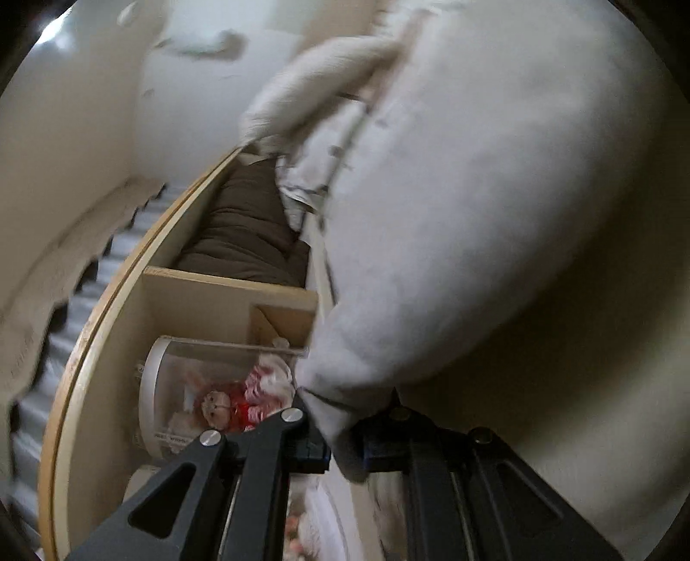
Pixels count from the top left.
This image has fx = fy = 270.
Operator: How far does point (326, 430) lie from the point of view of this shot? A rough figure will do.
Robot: approximately 3 inches
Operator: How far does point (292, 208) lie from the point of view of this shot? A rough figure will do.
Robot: approximately 23 inches
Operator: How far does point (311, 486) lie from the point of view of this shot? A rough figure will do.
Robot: approximately 9 inches
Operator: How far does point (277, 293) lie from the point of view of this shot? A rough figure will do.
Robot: approximately 13 inches
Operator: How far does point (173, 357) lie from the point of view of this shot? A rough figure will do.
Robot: approximately 10 inches
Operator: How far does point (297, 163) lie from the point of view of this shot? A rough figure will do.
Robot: approximately 21 inches
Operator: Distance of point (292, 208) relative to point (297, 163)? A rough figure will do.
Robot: approximately 4 inches
